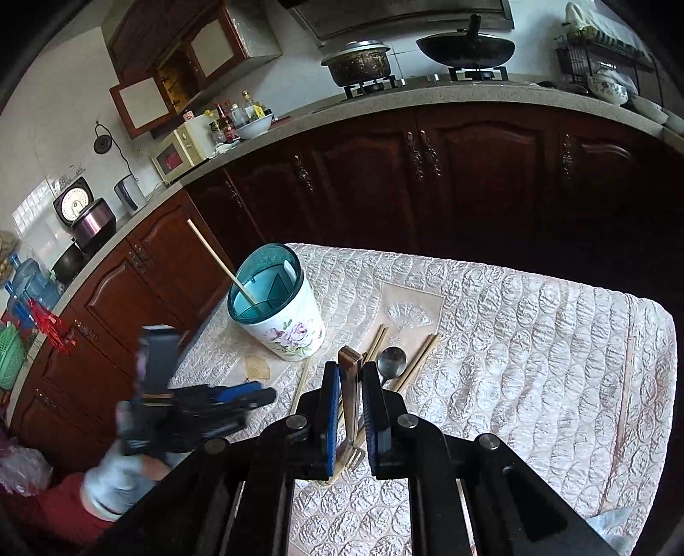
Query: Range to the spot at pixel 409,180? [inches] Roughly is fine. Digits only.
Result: 28
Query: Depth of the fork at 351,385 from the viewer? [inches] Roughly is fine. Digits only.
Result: 5
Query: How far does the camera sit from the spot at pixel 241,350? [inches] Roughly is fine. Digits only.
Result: 17
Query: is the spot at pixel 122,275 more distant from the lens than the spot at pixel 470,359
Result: Yes.
